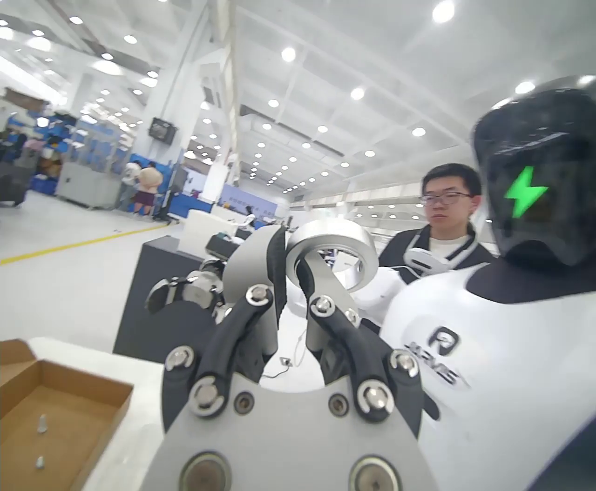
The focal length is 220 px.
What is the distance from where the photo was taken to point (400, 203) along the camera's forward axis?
736.0 centimetres

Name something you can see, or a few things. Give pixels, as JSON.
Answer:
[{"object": "large ring", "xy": [346, 242]}]

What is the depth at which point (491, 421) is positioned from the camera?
0.187m

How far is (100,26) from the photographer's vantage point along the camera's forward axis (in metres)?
4.737

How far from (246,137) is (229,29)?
132.76 inches

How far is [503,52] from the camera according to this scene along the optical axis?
10.429 feet

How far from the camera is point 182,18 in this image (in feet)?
14.427

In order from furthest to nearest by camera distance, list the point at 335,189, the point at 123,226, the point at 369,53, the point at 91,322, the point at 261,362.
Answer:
the point at 335,189, the point at 123,226, the point at 369,53, the point at 91,322, the point at 261,362

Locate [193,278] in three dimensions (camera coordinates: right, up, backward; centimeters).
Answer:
(-18.9, -5.8, -42.8)

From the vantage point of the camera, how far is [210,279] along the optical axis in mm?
445

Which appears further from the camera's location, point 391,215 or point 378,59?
point 391,215

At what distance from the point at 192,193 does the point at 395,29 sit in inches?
259.85

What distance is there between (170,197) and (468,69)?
7438 mm

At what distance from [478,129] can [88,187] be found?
670.8 centimetres

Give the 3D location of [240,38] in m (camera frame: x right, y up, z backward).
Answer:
(-1.147, 4.839, -4.844)

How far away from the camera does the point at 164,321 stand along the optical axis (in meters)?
1.213

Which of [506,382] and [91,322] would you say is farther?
[91,322]

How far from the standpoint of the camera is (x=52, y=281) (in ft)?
6.483
